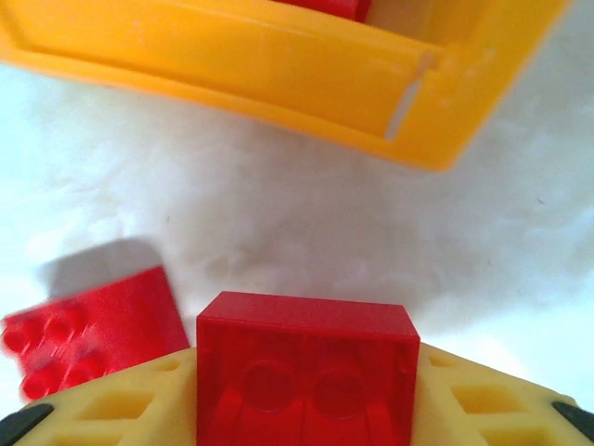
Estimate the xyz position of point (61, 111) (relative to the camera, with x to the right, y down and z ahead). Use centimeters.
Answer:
(-8.0, -3.9, 12.3)

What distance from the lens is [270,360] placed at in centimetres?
7.7

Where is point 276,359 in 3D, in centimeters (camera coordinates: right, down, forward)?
(-0.4, 2.8, 7.7)

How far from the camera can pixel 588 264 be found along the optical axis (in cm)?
10.9

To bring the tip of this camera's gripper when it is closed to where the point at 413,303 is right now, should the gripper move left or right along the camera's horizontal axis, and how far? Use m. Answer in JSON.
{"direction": "right", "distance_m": 0.037}

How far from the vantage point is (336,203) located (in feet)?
0.379

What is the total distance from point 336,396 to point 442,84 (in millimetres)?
65

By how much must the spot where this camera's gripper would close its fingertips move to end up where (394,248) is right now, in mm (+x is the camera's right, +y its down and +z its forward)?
(30, -29, 22)

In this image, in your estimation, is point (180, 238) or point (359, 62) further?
point (180, 238)

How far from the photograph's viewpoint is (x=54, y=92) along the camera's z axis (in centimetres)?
12.2

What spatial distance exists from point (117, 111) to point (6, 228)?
61mm

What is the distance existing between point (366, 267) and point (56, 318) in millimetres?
96

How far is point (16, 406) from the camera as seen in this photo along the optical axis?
13.9 centimetres

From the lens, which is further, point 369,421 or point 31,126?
point 31,126

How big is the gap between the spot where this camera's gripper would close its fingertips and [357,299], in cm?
3.4

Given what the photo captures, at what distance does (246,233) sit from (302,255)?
0.020 meters

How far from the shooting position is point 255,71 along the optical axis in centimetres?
7.6

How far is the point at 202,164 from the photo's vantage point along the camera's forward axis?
11.9 cm

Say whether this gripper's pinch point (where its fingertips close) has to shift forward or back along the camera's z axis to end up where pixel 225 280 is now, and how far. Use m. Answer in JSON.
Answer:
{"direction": "forward", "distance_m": 0.030}

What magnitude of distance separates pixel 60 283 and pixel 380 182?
0.118 metres

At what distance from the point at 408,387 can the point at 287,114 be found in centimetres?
6.4

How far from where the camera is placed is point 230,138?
117 mm

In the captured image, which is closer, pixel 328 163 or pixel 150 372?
pixel 150 372

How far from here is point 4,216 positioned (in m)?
0.130

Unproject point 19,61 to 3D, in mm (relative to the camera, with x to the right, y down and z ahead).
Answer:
(-66, -39, 86)
